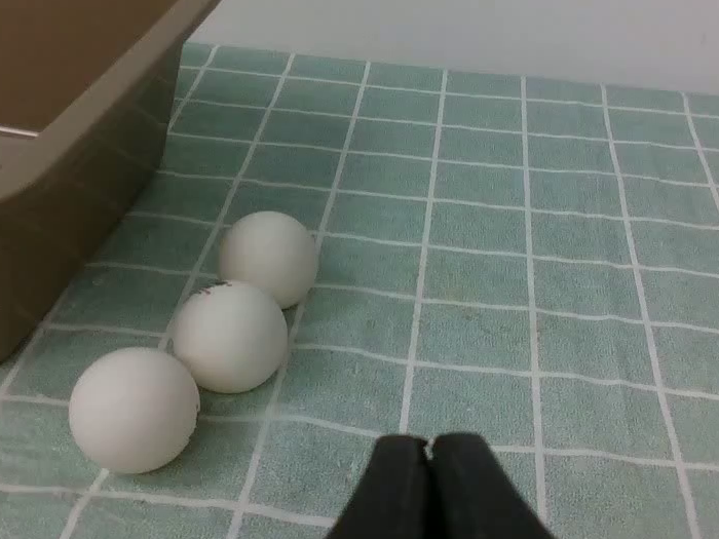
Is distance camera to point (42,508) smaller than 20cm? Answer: nope
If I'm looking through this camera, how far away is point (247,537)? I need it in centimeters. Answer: 29.4
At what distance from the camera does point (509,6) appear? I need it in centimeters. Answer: 56.4
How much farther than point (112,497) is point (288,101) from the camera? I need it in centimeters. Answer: 23.5
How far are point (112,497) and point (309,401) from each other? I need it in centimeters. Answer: 7.5
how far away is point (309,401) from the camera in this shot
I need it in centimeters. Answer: 34.1
